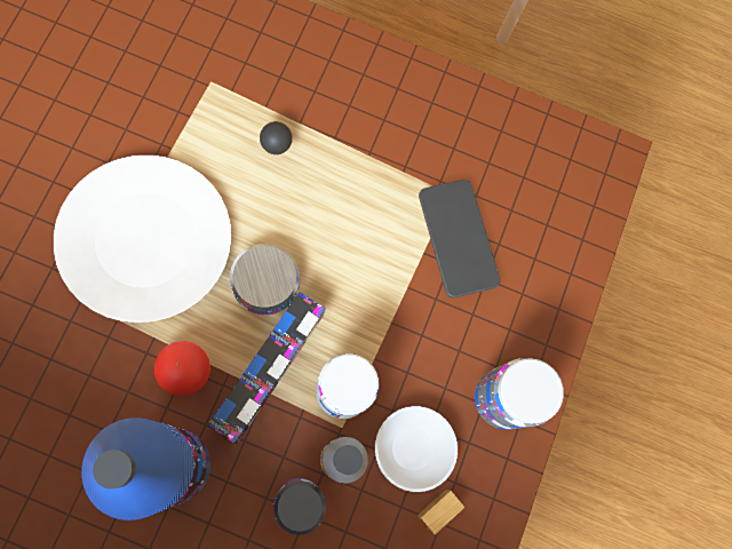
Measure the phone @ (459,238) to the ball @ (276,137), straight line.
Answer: Straight line: 26.7 centimetres.
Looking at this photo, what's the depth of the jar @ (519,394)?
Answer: It's roughly 83.6 centimetres from the lens.
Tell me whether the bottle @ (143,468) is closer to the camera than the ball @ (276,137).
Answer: yes
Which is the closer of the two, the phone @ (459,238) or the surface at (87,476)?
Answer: The closer one is the surface at (87,476).
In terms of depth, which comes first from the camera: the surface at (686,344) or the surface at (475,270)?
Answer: The surface at (475,270), by the look of it.
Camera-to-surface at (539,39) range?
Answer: 183.8 centimetres.
